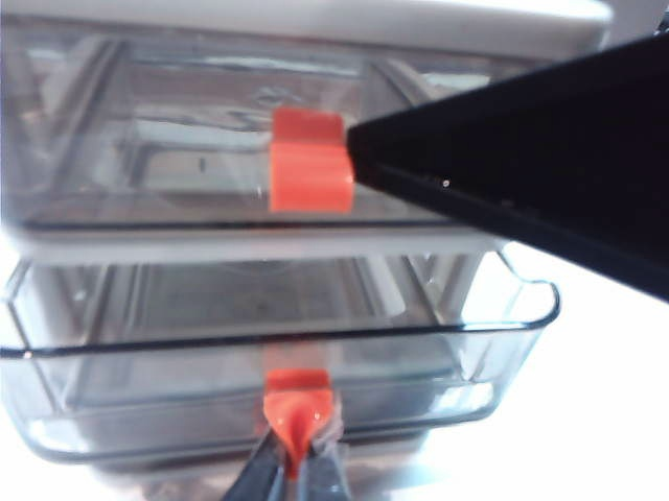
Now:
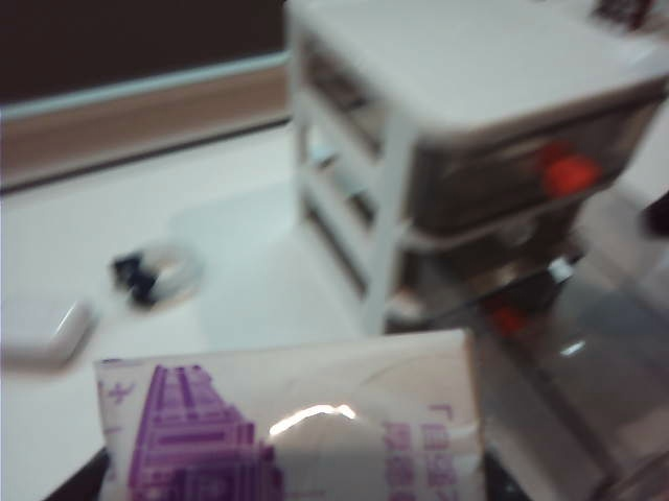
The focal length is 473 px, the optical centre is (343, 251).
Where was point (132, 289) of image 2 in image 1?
out of view
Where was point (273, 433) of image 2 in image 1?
out of view
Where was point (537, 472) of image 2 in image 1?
out of view
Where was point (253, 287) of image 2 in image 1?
out of view
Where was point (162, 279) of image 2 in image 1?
out of view
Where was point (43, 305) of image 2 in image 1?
out of view
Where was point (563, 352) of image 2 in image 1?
out of view
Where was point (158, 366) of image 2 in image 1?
out of view
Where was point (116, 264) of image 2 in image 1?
out of view
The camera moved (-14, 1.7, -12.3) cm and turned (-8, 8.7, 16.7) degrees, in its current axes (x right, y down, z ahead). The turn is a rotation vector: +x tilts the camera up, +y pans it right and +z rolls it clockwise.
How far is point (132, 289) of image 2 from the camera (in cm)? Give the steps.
Match in image 1: out of view, so can't triangulate
Depth ≈ 30.8 cm
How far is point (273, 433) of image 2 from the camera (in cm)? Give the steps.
Match in image 1: out of view, so can't triangulate
Depth ≈ 8.5 cm
